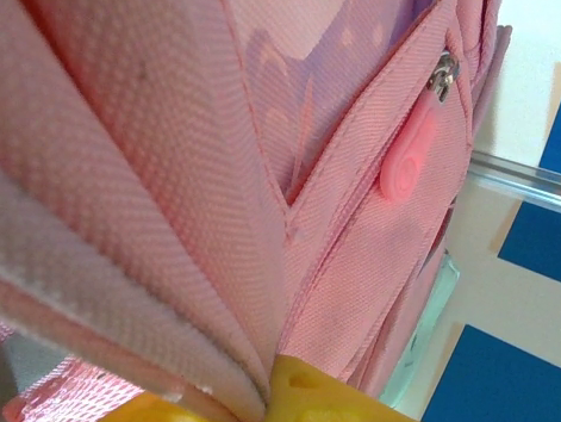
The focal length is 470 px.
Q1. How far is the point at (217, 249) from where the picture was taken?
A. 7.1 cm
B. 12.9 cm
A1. A.

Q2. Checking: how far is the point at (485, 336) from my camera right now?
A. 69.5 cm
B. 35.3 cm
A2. A.

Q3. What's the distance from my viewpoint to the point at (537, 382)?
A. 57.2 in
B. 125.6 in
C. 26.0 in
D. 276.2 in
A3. C.

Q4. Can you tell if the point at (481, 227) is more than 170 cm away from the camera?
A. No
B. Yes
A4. A.

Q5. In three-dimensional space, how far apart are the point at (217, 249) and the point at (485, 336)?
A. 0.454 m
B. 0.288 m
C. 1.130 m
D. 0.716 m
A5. D.

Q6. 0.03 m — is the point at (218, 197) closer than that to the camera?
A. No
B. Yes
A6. A.

